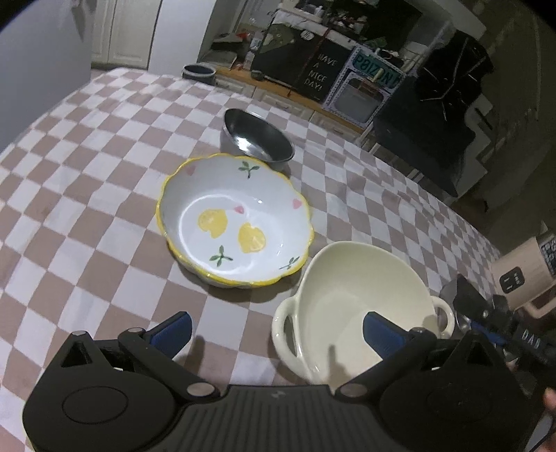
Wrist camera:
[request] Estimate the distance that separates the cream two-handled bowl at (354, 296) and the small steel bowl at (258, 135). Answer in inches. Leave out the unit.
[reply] 9.8
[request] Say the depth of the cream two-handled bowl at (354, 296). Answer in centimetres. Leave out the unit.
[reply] 28.4
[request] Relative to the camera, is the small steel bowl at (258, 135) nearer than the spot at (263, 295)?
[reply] No
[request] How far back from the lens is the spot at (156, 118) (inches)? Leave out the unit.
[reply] 12.5
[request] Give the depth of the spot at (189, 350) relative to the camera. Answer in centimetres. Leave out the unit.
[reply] 19.5
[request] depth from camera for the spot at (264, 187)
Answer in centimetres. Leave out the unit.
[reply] 28.4
